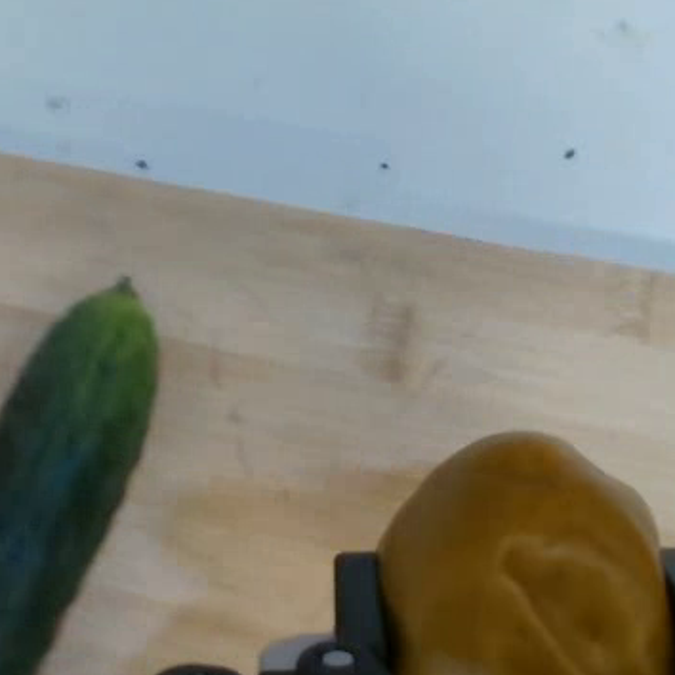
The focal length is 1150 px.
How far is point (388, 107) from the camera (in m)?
0.348
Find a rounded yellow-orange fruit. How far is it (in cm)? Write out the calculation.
Position in the image: (529, 588)
Edges: (397, 639), (668, 600)
Apparent size = √((668 − 397)² + (639 − 600)²) = 274 px
True size ≈ 3.7 cm
Distance = focal length × true size / apparent size = 1150 × 3.7 / 274 = 15.5 cm
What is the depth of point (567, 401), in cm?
31.6
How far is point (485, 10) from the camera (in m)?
0.338
